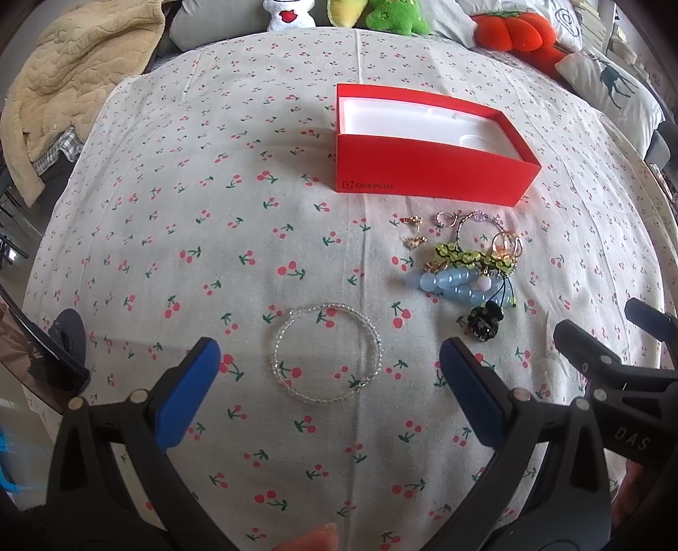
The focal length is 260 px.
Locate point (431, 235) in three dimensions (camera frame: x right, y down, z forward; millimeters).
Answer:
(80, -24, 189)

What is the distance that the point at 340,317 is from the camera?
0.517ft

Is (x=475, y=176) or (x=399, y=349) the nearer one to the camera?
(x=399, y=349)

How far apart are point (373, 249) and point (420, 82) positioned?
304 millimetres

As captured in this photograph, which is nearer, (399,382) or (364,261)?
(399,382)

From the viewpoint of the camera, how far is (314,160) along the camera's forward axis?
220 millimetres

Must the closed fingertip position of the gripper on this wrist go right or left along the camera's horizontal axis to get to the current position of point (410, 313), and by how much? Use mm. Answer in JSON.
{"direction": "right", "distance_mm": 53}

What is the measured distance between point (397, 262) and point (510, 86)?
1.514ft

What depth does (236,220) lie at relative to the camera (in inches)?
7.52

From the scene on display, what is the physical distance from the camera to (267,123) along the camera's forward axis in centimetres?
25.4

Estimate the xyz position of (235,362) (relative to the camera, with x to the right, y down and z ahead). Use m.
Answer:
(-0.055, 0.057, 0.142)

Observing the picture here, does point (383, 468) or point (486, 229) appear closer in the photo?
point (383, 468)

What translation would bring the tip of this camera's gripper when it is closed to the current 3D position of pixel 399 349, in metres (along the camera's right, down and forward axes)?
(0.043, 0.014, 0.015)

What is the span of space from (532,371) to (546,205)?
18.0cm

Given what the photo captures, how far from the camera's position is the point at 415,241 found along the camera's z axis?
18.5cm

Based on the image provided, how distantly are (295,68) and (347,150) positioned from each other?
0.278m

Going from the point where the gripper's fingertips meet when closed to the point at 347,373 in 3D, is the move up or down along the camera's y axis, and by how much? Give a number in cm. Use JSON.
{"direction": "down", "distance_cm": 2.5}

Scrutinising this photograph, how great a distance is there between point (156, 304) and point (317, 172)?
0.168 m

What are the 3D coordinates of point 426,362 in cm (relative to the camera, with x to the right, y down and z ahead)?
(5.9, 5.7, 14.1)

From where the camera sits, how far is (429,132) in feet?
0.645

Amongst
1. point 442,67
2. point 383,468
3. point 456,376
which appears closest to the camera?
point 456,376

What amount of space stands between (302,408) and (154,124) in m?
0.430

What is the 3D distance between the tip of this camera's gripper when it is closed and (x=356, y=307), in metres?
0.036

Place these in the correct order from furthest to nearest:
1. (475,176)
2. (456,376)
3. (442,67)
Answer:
(442,67) → (475,176) → (456,376)

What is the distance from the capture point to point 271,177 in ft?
0.681

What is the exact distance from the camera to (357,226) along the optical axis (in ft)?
0.617

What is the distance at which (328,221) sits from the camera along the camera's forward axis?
0.189 m
